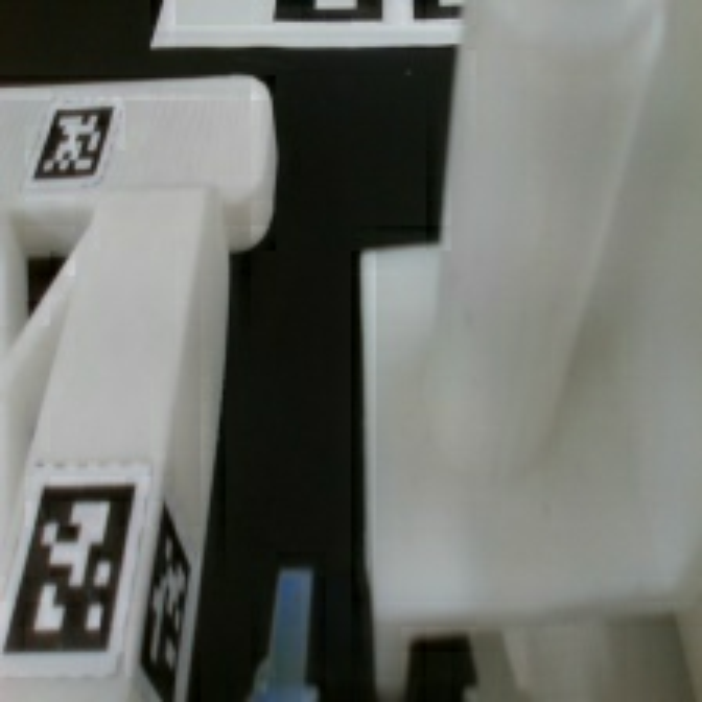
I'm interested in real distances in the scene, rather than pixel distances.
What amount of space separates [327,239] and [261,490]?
5.7 centimetres

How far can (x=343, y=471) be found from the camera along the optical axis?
13.8 centimetres

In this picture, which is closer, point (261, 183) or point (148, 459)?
point (148, 459)

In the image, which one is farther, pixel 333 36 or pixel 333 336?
pixel 333 36

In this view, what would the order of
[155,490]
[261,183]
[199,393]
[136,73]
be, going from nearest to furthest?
[155,490] < [199,393] < [261,183] < [136,73]

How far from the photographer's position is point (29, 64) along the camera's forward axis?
214mm

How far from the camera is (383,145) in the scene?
0.614 ft

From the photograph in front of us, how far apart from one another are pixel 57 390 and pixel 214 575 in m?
0.044

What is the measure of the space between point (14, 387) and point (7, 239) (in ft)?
0.114

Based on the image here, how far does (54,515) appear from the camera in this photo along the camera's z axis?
0.337 feet

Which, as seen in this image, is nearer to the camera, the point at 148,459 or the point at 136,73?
the point at 148,459

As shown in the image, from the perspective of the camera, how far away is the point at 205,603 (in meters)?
0.125

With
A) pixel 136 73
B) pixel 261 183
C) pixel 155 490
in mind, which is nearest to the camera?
pixel 155 490

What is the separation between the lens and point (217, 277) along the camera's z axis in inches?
5.68

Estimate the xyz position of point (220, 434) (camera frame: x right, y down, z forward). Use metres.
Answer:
(-0.039, 0.014, 0.143)

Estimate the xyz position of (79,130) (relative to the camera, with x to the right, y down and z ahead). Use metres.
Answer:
(-0.091, -0.040, 0.163)

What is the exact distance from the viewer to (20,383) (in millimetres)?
128

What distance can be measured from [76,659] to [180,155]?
0.306 feet

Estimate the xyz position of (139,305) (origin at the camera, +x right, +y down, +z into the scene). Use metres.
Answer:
(-0.054, -0.006, 0.123)

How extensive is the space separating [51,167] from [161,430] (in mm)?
82

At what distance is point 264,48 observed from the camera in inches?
8.36

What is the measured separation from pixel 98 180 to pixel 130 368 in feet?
0.185

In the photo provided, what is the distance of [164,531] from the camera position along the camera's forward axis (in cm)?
10.8
